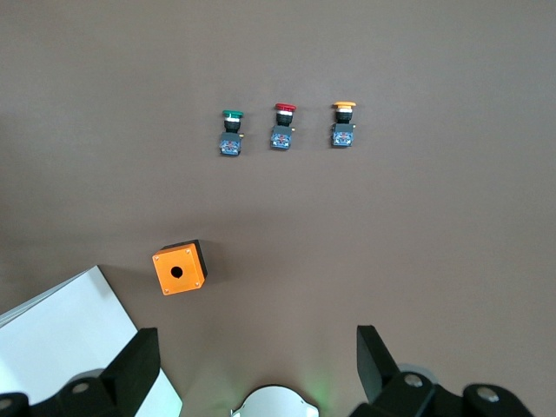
In reality, the orange box located at (x=180, y=267) is 83 mm wide.
Seen from the camera, the orange box located at (x=180, y=267) lies at a depth of 603 mm.
